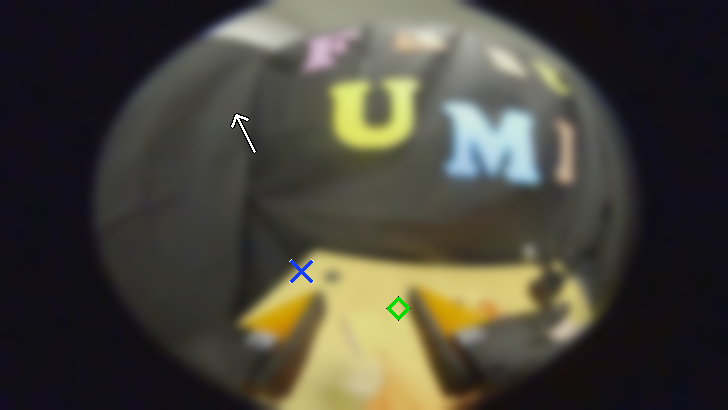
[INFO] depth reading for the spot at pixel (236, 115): 70.2 cm
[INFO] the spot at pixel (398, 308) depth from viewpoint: 43.7 cm
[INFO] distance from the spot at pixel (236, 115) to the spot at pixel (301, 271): 98.2 cm
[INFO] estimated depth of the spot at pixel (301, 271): 59.8 cm
